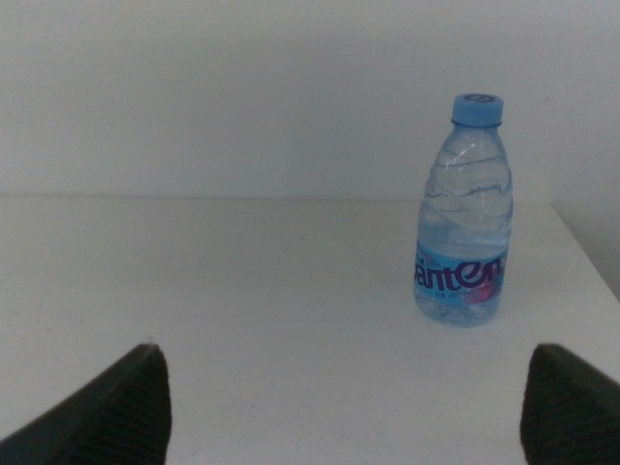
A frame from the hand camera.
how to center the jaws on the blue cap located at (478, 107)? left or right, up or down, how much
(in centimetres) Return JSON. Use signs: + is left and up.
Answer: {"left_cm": -9.7, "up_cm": 1.5}
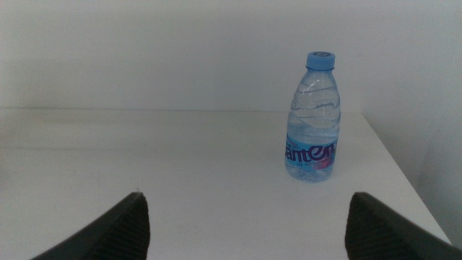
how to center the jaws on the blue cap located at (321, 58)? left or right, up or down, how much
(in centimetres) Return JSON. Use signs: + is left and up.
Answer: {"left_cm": -9.7, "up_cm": 1.7}
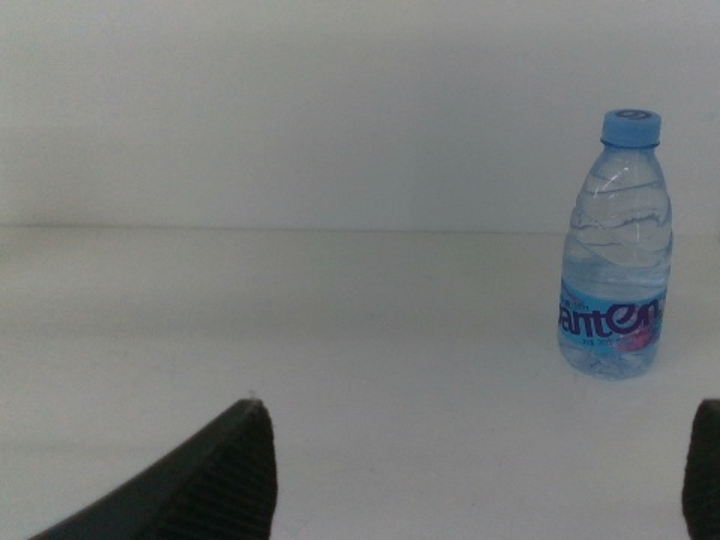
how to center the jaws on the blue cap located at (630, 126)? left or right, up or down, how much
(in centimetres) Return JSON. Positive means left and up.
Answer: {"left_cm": -9.5, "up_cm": 1.4}
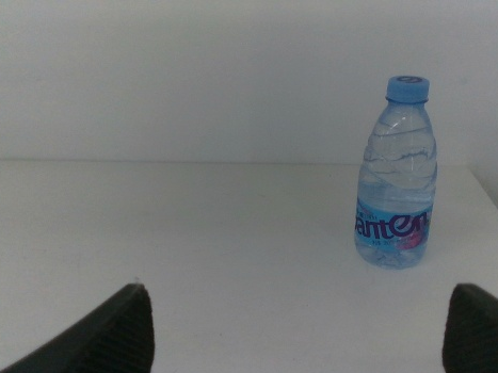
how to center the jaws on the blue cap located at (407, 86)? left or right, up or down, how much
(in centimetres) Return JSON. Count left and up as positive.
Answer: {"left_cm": -9.7, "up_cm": 1.7}
